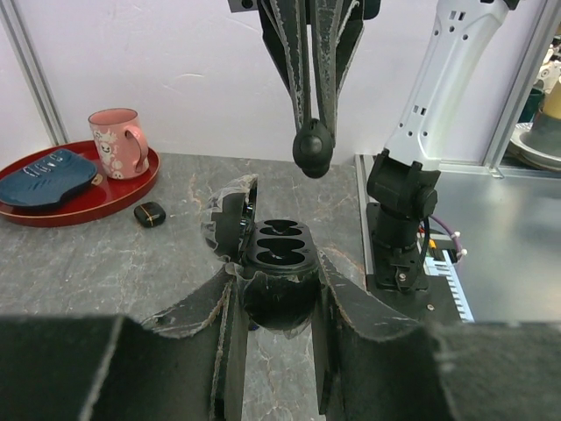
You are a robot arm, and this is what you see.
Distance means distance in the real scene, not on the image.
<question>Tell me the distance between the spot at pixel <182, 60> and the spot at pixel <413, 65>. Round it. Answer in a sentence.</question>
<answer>I get 0.47 metres.</answer>
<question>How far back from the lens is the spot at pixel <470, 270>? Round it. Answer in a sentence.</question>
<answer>I'd estimate 0.50 metres.</answer>
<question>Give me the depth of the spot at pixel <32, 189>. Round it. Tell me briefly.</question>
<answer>About 0.60 metres.</answer>
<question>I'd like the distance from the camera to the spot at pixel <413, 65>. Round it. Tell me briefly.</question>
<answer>Estimated at 0.67 metres.</answer>
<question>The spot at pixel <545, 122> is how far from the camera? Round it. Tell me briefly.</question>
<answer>0.73 metres from the camera.</answer>
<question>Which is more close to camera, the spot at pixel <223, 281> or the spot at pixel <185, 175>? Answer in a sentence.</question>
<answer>The spot at pixel <223, 281> is closer.</answer>
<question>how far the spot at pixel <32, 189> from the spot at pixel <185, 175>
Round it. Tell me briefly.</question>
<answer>0.27 metres</answer>
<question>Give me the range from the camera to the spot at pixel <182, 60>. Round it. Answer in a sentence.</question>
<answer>That's 0.71 metres.</answer>
